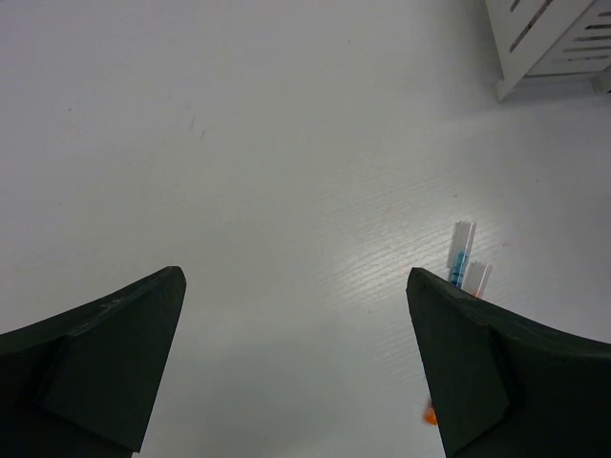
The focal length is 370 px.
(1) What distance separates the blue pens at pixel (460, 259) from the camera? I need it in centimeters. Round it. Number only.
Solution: 33
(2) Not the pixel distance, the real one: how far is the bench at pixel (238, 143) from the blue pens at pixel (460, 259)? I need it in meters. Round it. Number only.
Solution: 0.23
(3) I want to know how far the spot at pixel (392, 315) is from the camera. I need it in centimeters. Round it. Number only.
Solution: 32
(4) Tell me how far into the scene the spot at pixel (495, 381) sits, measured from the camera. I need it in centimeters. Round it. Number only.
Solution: 8
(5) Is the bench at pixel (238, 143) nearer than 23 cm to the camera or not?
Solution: No
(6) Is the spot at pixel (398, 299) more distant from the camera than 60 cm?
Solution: No
